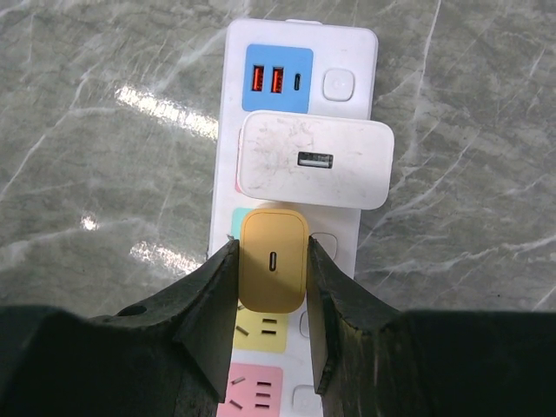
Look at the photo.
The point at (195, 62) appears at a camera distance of 20 cm.
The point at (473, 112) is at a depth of 20 cm.
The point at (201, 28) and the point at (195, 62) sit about 2 cm from each other.
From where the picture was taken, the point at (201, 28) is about 20 cm away.
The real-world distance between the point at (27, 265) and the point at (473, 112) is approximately 29 cm.
